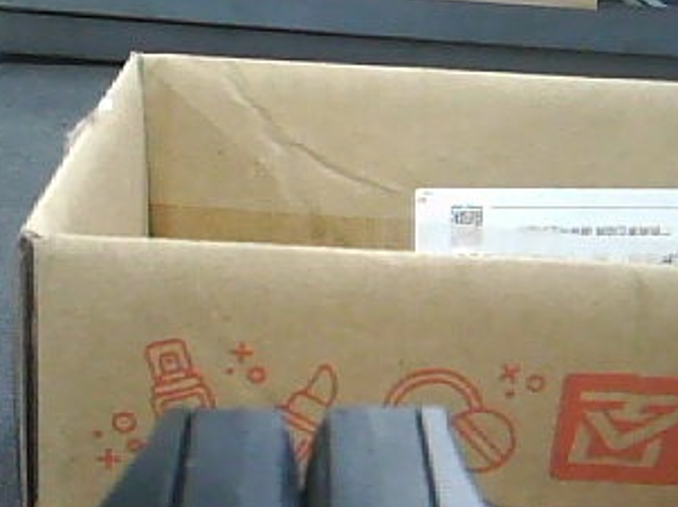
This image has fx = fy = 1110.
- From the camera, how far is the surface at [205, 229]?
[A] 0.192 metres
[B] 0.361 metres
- [B] 0.361 metres
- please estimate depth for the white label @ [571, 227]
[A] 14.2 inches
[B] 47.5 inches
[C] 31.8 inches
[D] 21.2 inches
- [A] 14.2 inches
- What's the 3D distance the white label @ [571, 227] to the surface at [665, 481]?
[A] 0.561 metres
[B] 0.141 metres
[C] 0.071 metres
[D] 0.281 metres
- [B] 0.141 metres
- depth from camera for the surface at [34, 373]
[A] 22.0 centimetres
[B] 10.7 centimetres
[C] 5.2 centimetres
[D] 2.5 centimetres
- [A] 22.0 centimetres
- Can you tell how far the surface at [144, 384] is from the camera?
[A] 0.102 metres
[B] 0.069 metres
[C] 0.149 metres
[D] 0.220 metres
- [D] 0.220 metres
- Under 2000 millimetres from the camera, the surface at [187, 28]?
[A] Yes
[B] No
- [A] Yes
